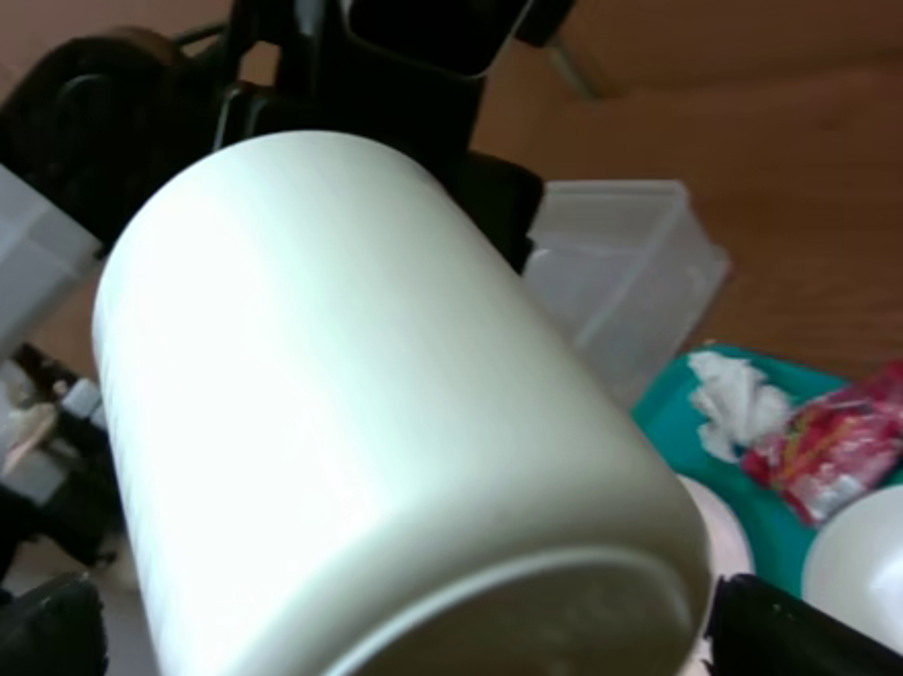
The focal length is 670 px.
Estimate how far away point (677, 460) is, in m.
0.52
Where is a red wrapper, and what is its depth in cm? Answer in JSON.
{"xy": [824, 462], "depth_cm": 42.2}
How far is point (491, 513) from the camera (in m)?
0.06
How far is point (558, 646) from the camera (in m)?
0.07
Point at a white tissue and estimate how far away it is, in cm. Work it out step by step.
Location: (742, 405)
Opposite edges: (696, 354), (757, 438)
Span in the image = sqrt((757 - 696)^2 + (438 - 354)^2) = 104 px
Real span: about 7.6 cm
Depth = focal length * real span / span in the image = 670 * 7.6 / 104 = 49.0 cm
